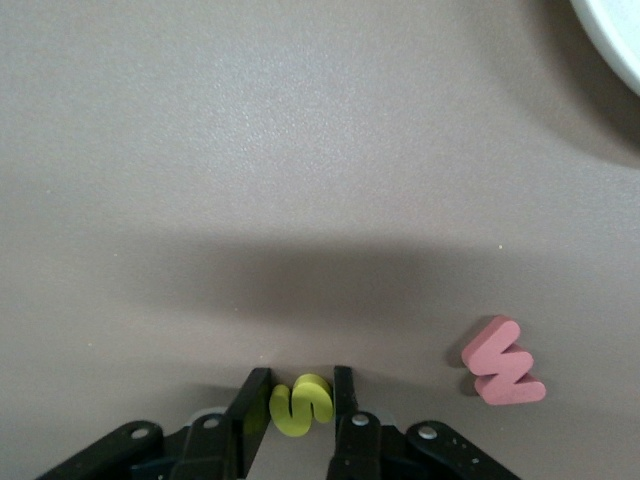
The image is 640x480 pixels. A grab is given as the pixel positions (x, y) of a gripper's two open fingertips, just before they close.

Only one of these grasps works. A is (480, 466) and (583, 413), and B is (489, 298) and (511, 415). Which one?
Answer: B

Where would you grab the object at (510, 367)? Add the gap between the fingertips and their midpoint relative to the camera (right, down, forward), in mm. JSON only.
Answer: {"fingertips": [[443, 389], [548, 339]], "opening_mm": 46, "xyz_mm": [69, 48, 154]}

